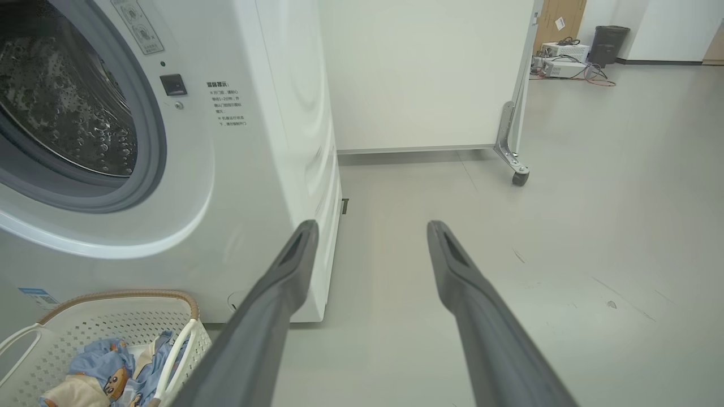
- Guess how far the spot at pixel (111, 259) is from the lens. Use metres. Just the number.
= 0.423
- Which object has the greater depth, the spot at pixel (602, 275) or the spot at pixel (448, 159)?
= spot at pixel (448, 159)
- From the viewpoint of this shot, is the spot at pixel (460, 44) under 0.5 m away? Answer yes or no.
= no
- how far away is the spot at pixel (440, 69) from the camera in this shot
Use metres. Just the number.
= 0.849
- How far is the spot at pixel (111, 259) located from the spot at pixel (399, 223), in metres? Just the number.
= 0.625
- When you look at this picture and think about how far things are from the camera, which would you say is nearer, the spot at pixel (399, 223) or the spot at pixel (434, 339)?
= spot at pixel (434, 339)
